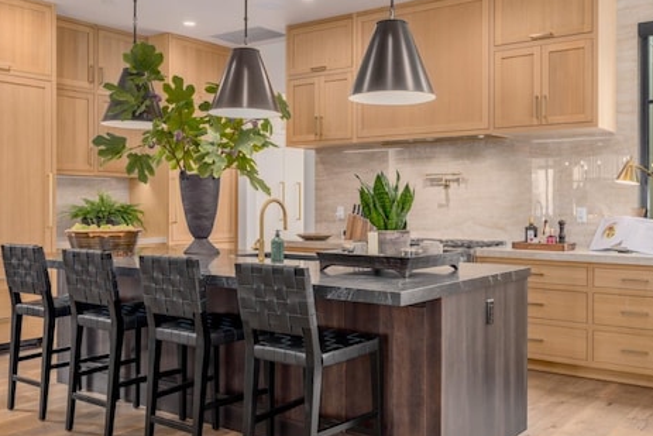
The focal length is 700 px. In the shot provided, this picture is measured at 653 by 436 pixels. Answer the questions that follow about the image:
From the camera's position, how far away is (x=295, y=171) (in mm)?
7652

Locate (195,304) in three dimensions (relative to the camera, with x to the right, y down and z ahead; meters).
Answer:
(-0.55, 0.36, 2.94)

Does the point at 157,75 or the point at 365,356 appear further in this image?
the point at 157,75

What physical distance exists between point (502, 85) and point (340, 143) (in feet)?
4.93

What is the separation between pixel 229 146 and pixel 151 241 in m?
3.05

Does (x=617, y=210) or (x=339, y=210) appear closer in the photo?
(x=617, y=210)

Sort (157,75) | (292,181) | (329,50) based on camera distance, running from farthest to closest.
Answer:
(292,181)
(329,50)
(157,75)

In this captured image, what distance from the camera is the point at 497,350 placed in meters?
3.07

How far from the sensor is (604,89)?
185 inches

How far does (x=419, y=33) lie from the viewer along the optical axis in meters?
5.43

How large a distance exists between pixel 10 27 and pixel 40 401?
3037 millimetres

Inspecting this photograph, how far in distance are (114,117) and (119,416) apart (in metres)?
1.67

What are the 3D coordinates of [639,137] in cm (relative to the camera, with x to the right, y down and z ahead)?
(221, -57, 486)

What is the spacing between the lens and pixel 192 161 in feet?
13.1

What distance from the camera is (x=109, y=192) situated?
6.85 m

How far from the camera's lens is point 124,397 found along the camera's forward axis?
13.2ft

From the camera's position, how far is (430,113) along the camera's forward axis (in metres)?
5.37

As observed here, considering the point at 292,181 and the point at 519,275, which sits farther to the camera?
the point at 292,181

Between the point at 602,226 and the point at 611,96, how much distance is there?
0.92 m

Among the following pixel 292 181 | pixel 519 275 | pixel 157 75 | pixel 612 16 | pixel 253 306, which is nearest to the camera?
pixel 253 306

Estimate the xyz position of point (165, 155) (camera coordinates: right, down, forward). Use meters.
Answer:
(-0.92, -0.35, 4.02)

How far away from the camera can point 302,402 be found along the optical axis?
2.79m

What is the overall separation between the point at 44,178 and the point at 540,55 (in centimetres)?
388
